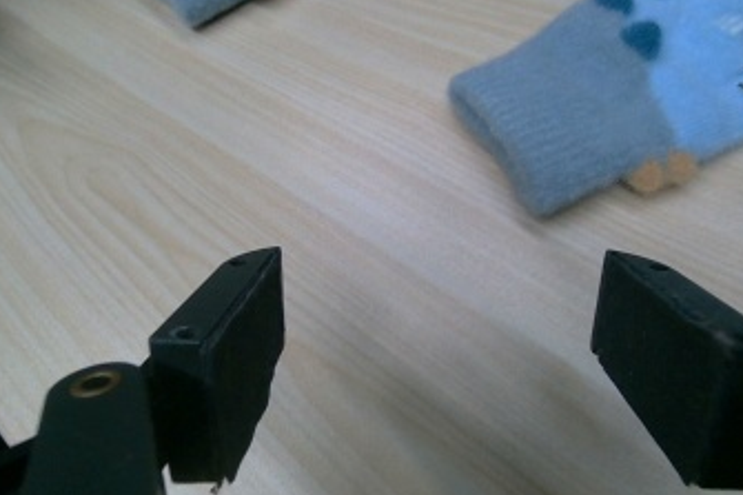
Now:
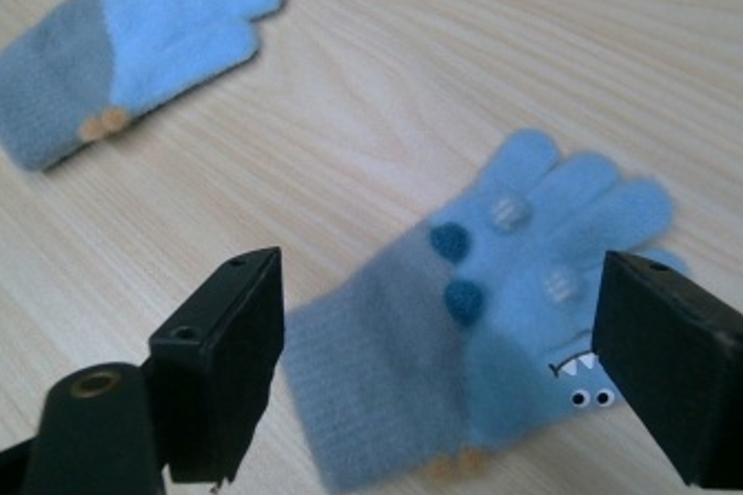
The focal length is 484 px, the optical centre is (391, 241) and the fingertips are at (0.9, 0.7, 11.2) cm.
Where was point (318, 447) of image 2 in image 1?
[525, 151]
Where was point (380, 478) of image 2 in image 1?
[586, 193]
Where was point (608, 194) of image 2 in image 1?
out of view
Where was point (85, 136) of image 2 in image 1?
out of view
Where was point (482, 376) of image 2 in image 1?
[673, 96]
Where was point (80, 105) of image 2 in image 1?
out of view
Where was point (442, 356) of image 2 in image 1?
[628, 85]
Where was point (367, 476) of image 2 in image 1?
[581, 175]
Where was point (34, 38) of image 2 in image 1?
out of view
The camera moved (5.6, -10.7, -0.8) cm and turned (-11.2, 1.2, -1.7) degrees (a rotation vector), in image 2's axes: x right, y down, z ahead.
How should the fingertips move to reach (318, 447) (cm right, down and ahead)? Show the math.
Match in image 1: (525, 151)
Lens distortion: small
With the camera's turn undone = (525, 151) rotated by (11.2, -1.2, 1.7) degrees = (526, 53)
Disparity in y = 53 - 447 = -394 px
Pixels from centre = 53 - 241 = -188 px
Depth = (focal length * move down - pixels from centre * move ahead) / disparity = (484 * (-10.7) - (-188) * (-0.8)) / (-394) = (-5178.8 - 150.4) / (-394) = -5329.2 / (-394) = 13.5 cm
Right of the camera = (x - centre x) * depth / focal length = (318 - 391) * 13.5 / 484 = -2.0 cm
Down from the camera = (y - centre y) * depth / focal length = (447 - 241) * 13.5 / 484 = 5.7 cm
Offset = (right, down, depth) - fingertips = (-2.0, 5.7, 13.5) - (0.9, 0.7, 11.2) = (-2.9, 5.0, 2.3) cm
Between the fingers? no
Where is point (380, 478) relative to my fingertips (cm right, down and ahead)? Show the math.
Match in image 1: (586, 193)
Lens distortion: small
With the camera's turn undone = (586, 193) rotated by (11.2, -1.2, 1.7) degrees = (584, 101)
Disparity in y = 101 - 478 = -377 px
Pixels from centre = 101 - 241 = -140 px
Depth = (focal length * move down - pixels from centre * move ahead) / disparity = (484 * (-10.7) - (-140) * (-0.8)) / (-377) = (-5178.8 - 112) / (-377) = -5290.8 / (-377) = 14.0 cm
Right of the camera = (x - centre x) * depth / focal length = (380 - 391) * 14.0 / 484 = -0.3 cm
Down from the camera = (y - centre y) * depth / focal length = (478 - 241) * 14.0 / 484 = 6.9 cm
Offset = (right, down, depth) - fingertips = (-0.3, 6.9, 14.0) - (0.9, 0.7, 11.2) = (-1.2, 6.2, 2.8) cm
Between the fingers? no
